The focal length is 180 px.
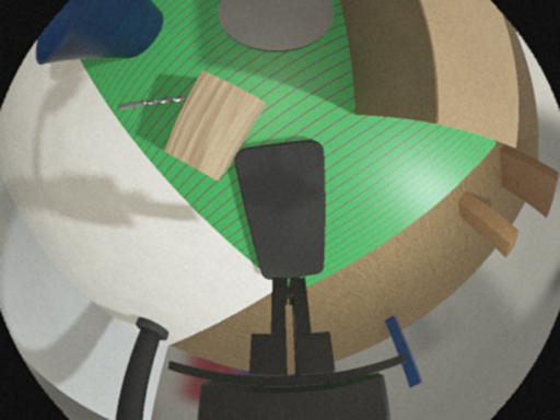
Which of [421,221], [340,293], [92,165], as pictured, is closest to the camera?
[92,165]

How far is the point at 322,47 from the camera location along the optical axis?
0.344ft

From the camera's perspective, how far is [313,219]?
171 mm

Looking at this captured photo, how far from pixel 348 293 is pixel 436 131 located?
2.004 metres

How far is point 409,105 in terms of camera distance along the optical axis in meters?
0.066

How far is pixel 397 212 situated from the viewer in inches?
7.14

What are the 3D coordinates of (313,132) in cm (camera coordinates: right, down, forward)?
(2.7, -6.3, 14.1)

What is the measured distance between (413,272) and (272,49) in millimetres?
2462

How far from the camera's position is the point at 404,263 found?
1.615 meters

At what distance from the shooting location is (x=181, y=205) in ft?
0.550

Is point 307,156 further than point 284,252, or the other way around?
point 284,252

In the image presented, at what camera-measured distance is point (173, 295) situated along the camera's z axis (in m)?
0.243

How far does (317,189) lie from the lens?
0.514ft

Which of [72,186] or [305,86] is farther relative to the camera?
[72,186]

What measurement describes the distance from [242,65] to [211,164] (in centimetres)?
8.6

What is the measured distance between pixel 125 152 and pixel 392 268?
2.125 meters

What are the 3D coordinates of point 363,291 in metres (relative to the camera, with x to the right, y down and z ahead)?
(0.938, 0.913, 1.785)
